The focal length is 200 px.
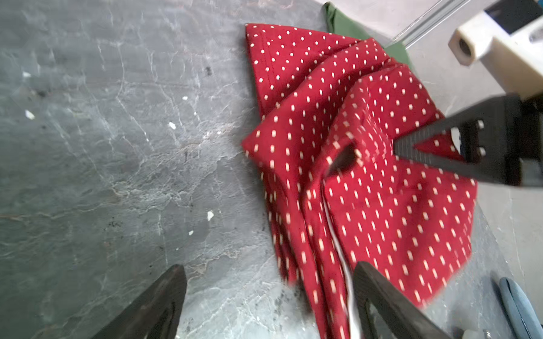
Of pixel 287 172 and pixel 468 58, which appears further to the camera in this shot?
pixel 468 58

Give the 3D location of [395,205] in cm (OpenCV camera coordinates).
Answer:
(10.5, 2.8, 17.4)

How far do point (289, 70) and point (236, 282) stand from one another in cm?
19.1

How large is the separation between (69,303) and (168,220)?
0.055 meters

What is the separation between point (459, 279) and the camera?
318 millimetres

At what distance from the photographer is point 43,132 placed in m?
0.115

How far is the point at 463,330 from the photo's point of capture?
27.9cm

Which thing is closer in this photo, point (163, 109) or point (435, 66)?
point (163, 109)

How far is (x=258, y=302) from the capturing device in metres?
0.149

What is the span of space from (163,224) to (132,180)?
0.033 m

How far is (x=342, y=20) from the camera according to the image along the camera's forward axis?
1.207ft

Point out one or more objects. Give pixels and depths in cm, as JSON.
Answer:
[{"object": "dark green skirt", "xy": [341, 23], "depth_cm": 36.4}]

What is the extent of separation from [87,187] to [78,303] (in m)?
0.056

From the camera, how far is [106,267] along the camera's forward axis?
0.112m

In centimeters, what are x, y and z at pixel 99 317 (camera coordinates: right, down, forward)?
(-8.8, 7.1, 10.5)

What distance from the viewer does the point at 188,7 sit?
0.199 meters

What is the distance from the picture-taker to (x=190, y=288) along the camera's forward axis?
0.425ft

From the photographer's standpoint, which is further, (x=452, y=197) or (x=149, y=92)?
(x=452, y=197)
